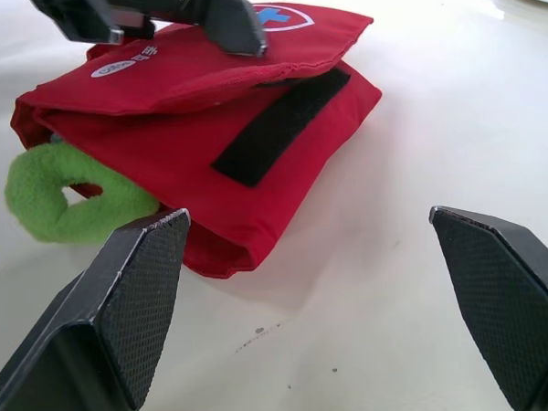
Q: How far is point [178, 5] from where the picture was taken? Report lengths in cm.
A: 20.1 centimetres.
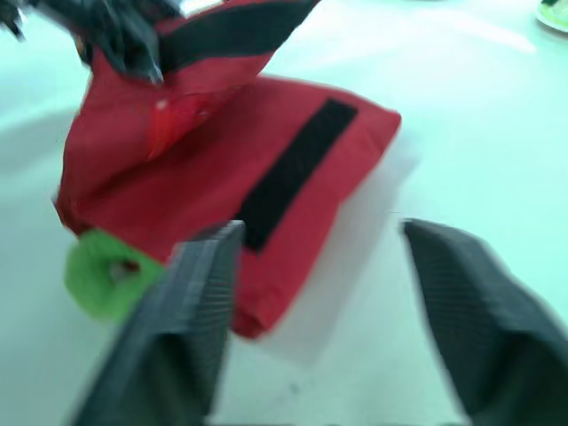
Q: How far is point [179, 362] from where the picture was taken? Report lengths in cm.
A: 6.2 centimetres.
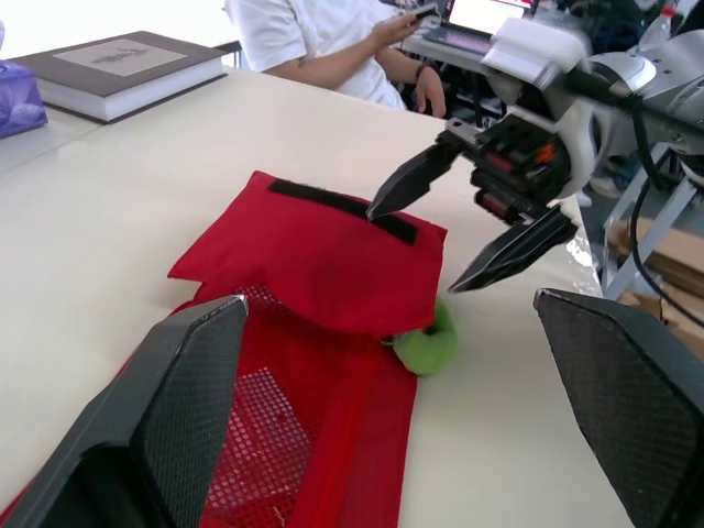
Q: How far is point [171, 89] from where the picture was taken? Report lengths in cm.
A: 58.8 centimetres.
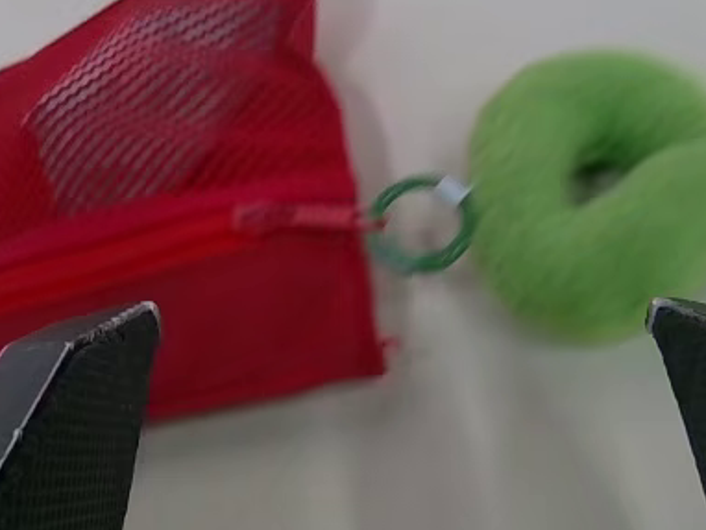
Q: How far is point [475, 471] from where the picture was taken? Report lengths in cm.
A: 12.4 centimetres.
